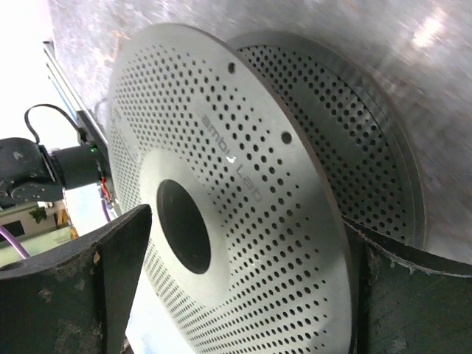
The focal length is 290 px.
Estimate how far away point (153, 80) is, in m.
0.135
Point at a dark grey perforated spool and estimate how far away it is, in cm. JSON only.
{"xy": [348, 122], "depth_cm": 13.2}
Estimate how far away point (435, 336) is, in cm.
6.4
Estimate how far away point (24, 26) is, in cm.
53.9
